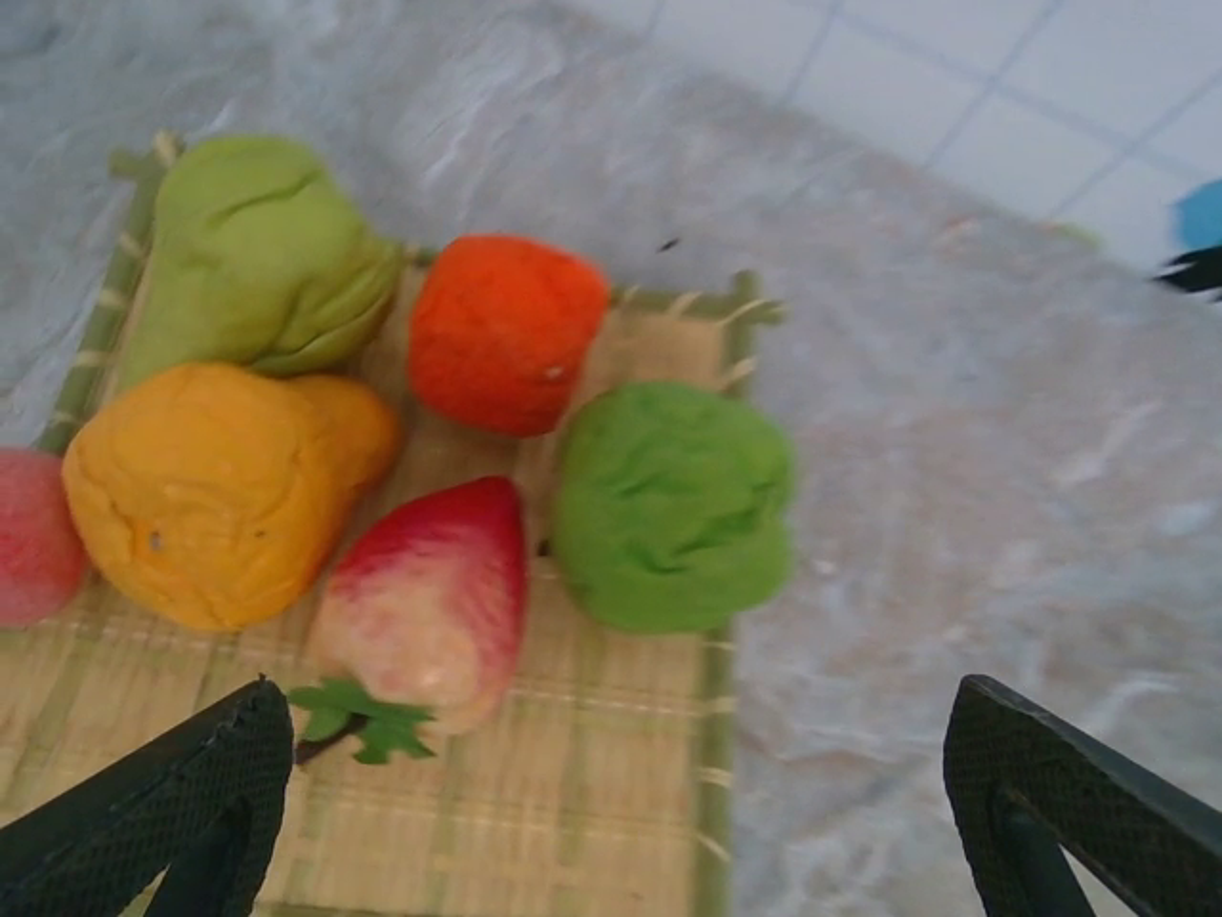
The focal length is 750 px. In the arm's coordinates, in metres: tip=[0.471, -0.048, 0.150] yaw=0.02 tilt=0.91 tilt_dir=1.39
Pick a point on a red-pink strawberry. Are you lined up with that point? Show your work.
Red-pink strawberry: pixel (430, 597)
Where the gripper would land if lowered vertically: (500, 753)
Error right in the image ≈ -0.023 m
Error up in the image ≈ 0.030 m
Image right, in the arm's axes = (cos(yaw), sin(yaw)) = (cos(0.02), sin(0.02)) = (1.000, 0.020)
Image up, in the arm's axes = (-sin(yaw), cos(yaw)) = (-0.020, 1.000)
Move = error right × image right + error up × image up = -0.023 × (1.000, 0.020) + 0.030 × (-0.020, 1.000) = (-0.024, 0.030) m
Target = tip + move = (0.471, -0.048) + (-0.024, 0.030) = (0.447, -0.018) m
Distance to move = √((-0.024)² + 0.030²) = 0.038 m
Lined up (within 0.02 m)? 0.038 ≥ 0.02, so no
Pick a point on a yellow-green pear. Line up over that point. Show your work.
Yellow-green pear: pixel (258, 249)
Where the gripper would land if lowered vertically: (500, 753)
Error right in the image ≈ -0.075 m
Error up in the image ≈ 0.117 m
Image right, in the arm's axes = (cos(yaw), sin(yaw)) = (cos(0.02), sin(0.02)) = (1.000, 0.020)
Image up, in the arm's axes = (-sin(yaw), cos(yaw)) = (-0.020, 1.000)
Move = error right × image right + error up × image up = -0.075 × (1.000, 0.020) + 0.117 × (-0.020, 1.000) = (-0.077, 0.116) m
Target = tip + move = (0.471, -0.048) + (-0.077, 0.116) = (0.394, 0.068) m
Distance to move = √((-0.077)² + 0.116²) = 0.139 m
Lined up before moving (within 0.02 m)? 0.139 ≥ 0.02, so no
